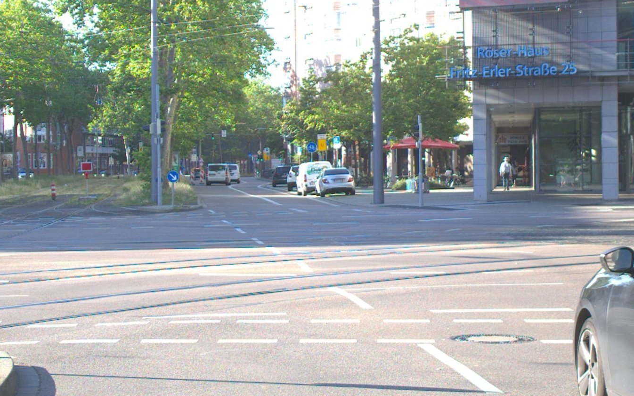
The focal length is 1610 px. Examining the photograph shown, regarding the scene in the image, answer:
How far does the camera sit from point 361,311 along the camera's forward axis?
17.1 metres

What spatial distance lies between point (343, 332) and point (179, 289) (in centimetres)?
620

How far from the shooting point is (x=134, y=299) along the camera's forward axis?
19.3 m

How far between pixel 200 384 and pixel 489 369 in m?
2.31

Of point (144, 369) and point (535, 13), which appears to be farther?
point (535, 13)

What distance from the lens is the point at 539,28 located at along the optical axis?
210 ft

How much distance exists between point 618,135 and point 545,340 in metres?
49.3

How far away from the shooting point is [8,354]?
12.5 metres

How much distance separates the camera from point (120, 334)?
49.4ft

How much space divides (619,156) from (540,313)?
46.8 metres

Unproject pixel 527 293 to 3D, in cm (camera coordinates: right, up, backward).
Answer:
(250, -113, -1918)

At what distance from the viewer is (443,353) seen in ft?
44.2

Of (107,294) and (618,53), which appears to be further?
(618,53)

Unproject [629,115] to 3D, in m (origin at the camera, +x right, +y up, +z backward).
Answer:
(12.12, 3.20, -62.61)

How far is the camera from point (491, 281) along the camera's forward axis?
69.1 ft

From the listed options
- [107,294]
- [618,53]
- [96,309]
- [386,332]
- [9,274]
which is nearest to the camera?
[386,332]

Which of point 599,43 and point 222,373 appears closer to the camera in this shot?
point 222,373

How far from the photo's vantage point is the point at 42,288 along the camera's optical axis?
20.6 meters

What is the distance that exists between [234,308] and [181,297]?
157 centimetres

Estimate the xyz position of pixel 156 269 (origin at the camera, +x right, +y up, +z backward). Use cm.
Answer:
(-249, -110, -2507)

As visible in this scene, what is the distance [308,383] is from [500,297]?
7.49m

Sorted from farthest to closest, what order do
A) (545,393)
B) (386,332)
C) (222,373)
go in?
1. (386,332)
2. (222,373)
3. (545,393)

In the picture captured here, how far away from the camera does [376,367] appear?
12548mm
